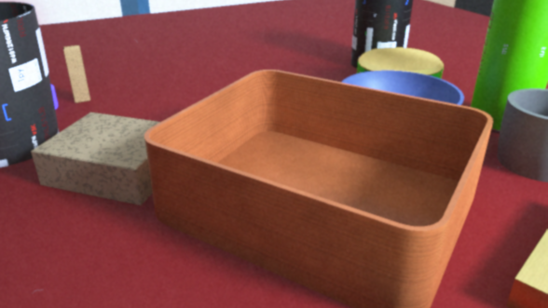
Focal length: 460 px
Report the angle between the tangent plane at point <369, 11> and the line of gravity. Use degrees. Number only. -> 0
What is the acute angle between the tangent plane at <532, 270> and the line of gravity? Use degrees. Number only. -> 90
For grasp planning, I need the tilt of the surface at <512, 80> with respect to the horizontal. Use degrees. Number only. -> 90
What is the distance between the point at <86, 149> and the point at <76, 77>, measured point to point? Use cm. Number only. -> 17
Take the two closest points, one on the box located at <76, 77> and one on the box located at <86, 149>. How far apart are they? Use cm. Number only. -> 10
